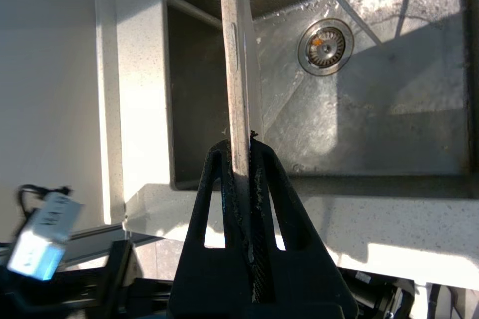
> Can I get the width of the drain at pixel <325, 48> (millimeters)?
Close to 111 millimetres.
